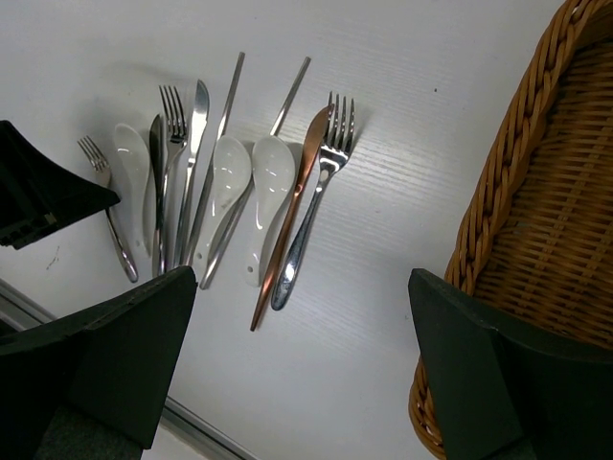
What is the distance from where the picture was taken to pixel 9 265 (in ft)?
1.615

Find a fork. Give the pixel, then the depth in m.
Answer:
(331, 143), 0.304 m

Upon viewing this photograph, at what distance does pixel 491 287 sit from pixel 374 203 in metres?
0.104

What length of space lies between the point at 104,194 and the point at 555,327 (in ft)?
1.360

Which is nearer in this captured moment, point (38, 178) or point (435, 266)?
point (435, 266)

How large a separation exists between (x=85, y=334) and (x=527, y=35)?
0.294 m

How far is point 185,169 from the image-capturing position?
365mm

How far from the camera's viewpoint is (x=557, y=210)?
0.242 m

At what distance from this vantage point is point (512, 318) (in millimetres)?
94

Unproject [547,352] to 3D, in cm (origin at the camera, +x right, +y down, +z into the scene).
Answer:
(4.2, 2.2, 6.7)

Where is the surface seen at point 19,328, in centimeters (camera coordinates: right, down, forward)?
(-38.9, 13.3, 48.9)

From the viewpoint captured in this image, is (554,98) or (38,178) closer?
(554,98)

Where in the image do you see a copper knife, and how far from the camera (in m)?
(302, 181), 0.315 m

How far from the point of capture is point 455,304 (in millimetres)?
103

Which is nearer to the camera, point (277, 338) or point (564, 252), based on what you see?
point (564, 252)

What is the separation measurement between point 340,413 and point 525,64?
0.995 feet

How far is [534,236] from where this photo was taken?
0.811 ft

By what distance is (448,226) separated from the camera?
276mm

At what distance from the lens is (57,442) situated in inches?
2.91
